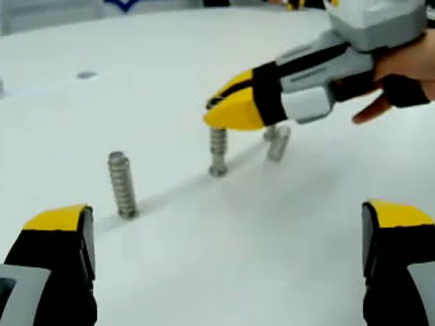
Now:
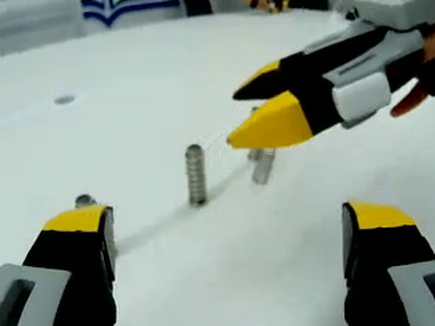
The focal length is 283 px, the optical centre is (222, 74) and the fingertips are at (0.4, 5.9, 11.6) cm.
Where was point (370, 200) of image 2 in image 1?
[389, 199]
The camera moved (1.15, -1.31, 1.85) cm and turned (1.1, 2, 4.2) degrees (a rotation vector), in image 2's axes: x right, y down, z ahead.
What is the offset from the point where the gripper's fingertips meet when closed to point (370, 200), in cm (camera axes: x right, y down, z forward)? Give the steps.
In image 1: (389, 199)
Lens distortion: too large to triangulate
Depth by eye: about 21.4 cm
Right of the camera: about 13.4 cm
Down from the camera: about 11.4 cm
From the fingertips = (right, down, depth) - fingertips = (13.4, 11.4, 21.4) - (0.4, 5.9, 11.6) = (13.0, 5.5, 9.8) cm
Between the fingers? no
